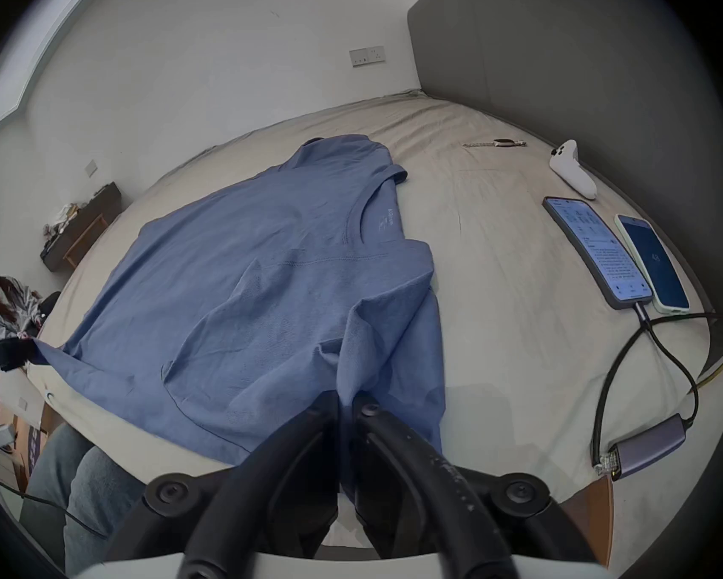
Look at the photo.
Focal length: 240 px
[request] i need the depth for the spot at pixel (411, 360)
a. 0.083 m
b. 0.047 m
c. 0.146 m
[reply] c
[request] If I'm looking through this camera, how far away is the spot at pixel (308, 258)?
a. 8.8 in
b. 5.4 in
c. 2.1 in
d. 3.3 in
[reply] a
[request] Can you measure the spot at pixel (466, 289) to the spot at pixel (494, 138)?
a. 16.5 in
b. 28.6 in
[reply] a
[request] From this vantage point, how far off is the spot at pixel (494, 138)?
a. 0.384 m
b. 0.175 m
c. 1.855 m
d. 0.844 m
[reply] a
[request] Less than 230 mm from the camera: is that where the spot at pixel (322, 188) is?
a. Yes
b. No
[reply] b
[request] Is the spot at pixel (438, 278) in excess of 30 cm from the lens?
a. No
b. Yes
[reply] a
